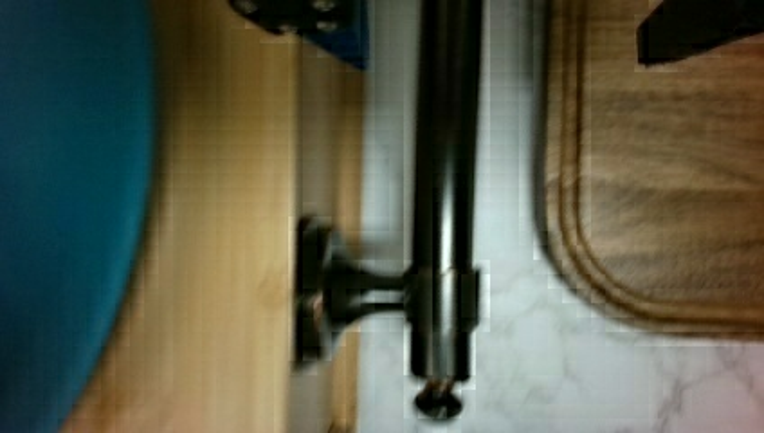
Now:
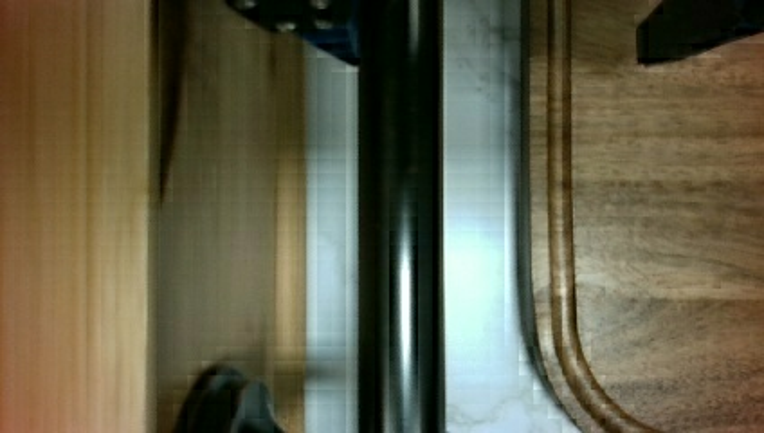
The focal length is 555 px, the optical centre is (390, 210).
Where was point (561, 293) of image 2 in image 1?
[567, 185]
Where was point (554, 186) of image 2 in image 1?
[567, 96]
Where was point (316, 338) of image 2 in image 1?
[365, 221]
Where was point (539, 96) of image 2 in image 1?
[556, 19]
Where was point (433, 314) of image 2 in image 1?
[470, 175]
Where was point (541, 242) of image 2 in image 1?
[554, 143]
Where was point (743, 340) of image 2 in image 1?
[714, 222]
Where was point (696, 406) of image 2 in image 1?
[672, 275]
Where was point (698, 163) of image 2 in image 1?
[686, 77]
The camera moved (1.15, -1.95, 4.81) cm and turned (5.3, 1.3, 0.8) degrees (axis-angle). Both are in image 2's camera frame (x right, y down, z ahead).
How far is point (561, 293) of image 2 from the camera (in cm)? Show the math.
In image 1: (567, 185)
Lens distortion: small
Corrected for the turn = (567, 185) rotated by (-5.3, -1.3, -0.8) degrees = (553, 234)
Shift in y = 234 − 293 = -59 px
Pixels from centre = 234 − 210 = 24 px
Depth = (focal length × move down − pixels from centre × move ahead) ÷ shift = (555 × (-1.95) − 24 × 4.81) ÷ (-59) = (-1082.25 − 115.44) ÷ (-59) = -1197.69 ÷ (-59) = 20.3 cm
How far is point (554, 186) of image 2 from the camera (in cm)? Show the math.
In image 1: (567, 96)
Lens distortion: small
Corrected for the turn = (567, 96) rotated by (-5.3, -1.3, -0.8) degrees = (550, 147)
Shift in y = 147 − 186 = -39 px
Pixels from centre = 147 − 210 = -63 px
Depth = (focal length × move down − pixels from centre × move ahead) ÷ shift = (555 × (-1.95) − (-63) × 4.81) ÷ (-39) = (-1082.25 − (-303.03)) ÷ (-39) = -779.22 ÷ (-39) = 20.0 cm
